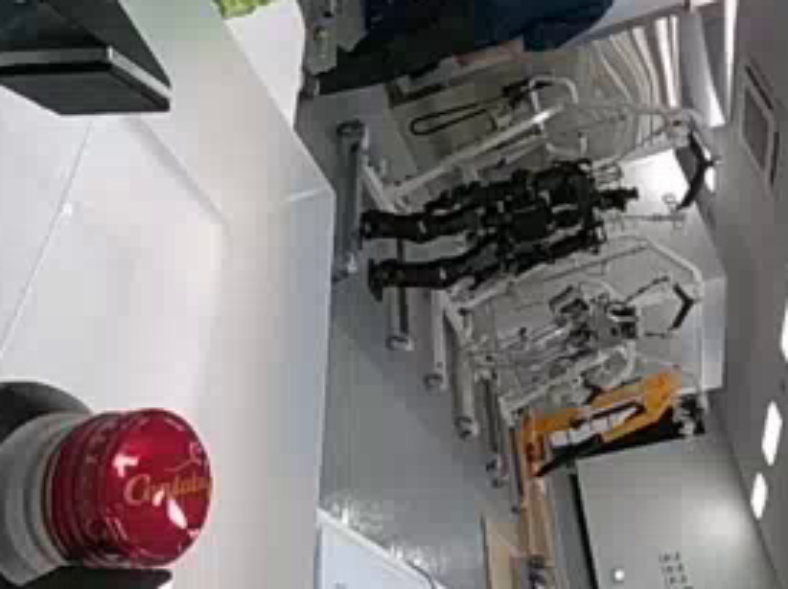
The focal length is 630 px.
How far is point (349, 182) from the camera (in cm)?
309.2
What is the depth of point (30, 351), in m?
0.281
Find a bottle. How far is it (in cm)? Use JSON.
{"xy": [79, 484], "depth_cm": 13.6}
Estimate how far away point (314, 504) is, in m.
0.325
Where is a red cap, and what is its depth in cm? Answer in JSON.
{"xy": [130, 484], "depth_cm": 13.9}
